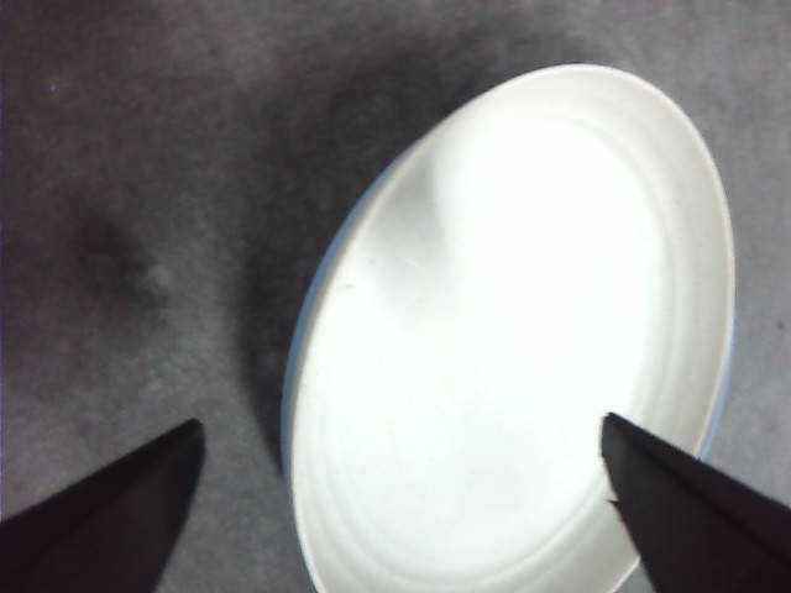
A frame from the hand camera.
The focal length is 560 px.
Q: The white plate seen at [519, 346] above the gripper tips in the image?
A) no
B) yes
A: B
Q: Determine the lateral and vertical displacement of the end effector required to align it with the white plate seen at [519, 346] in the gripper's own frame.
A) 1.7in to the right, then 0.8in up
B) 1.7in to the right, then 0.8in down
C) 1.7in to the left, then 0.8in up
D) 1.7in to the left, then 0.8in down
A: B
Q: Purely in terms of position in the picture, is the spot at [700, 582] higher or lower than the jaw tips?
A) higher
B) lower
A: B
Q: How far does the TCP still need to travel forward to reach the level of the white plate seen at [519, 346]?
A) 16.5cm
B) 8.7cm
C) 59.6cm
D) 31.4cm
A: B
